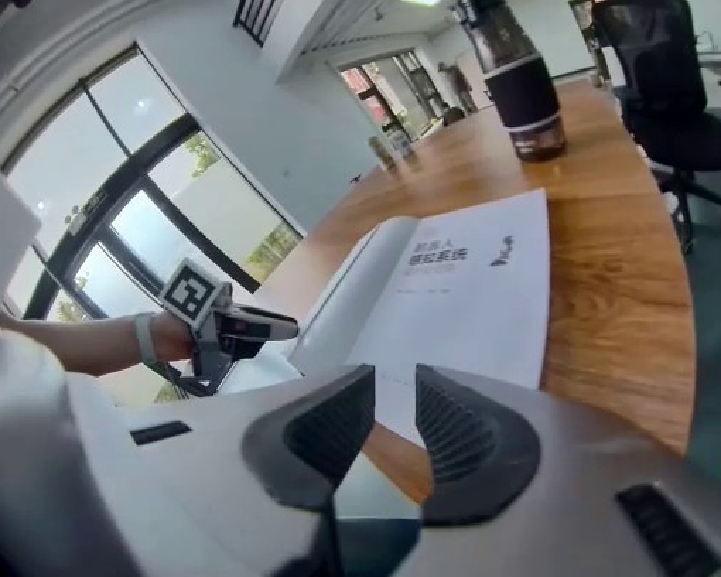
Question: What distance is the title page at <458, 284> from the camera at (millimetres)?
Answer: 188 mm

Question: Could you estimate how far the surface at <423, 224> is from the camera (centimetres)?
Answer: 30.4 cm

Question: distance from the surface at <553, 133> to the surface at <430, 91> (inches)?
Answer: 271.6 in

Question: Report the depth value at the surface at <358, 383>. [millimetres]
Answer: 98 mm

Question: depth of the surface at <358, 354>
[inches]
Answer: 8.9 in

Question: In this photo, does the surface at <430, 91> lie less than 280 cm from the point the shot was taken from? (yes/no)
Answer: no

